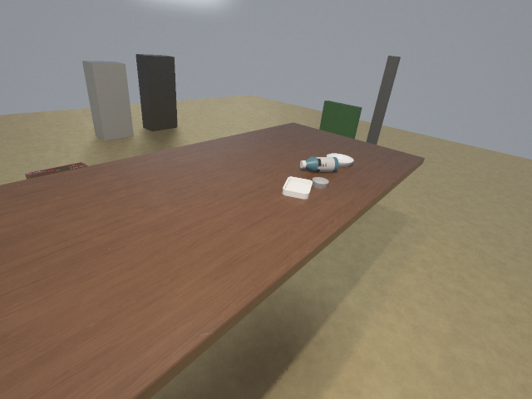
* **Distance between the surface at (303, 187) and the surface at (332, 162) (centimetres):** 20 centimetres
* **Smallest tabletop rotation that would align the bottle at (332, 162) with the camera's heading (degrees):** 74 deg
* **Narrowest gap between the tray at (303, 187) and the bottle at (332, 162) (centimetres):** 10 centimetres
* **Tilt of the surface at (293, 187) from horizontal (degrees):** 7 deg
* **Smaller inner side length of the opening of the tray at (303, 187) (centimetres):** 7 centimetres
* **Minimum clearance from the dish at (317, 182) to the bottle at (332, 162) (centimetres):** 7 centimetres
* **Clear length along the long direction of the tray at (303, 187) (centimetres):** 10 centimetres
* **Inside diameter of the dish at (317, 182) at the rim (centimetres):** 5 centimetres
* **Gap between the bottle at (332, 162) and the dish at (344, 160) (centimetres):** 3 centimetres
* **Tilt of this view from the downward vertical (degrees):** 62 deg
